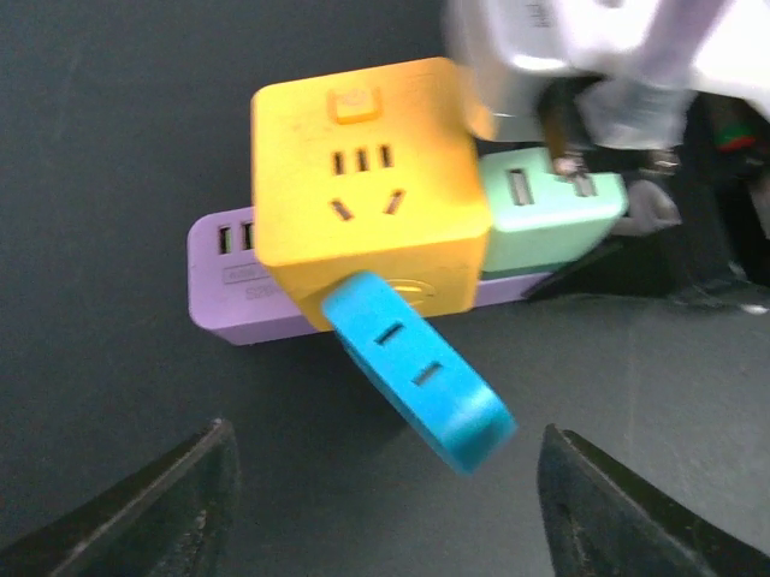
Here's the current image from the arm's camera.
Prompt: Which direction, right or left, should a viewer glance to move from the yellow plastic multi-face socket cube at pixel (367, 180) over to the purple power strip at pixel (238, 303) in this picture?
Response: Left.

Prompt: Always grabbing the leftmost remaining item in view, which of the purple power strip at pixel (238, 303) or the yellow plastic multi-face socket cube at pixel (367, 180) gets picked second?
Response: The yellow plastic multi-face socket cube.

